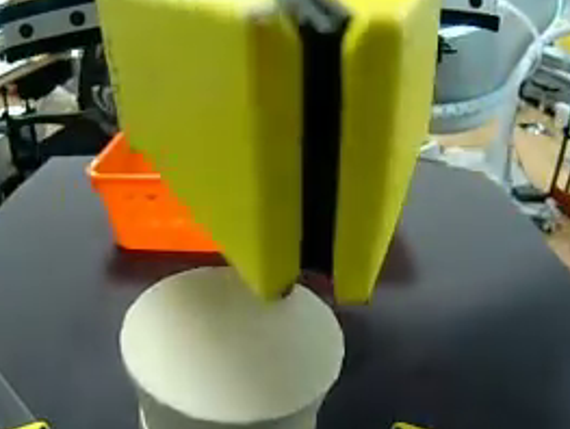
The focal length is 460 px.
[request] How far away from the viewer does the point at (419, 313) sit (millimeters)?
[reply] 382 millimeters.
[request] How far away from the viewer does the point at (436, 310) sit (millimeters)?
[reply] 386 millimeters.
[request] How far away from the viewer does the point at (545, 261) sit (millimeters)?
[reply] 468 millimeters.
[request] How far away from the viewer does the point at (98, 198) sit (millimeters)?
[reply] 540 millimeters.
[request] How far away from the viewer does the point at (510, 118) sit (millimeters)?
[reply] 2175 millimeters.
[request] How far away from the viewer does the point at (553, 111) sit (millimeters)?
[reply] 4277 millimeters.
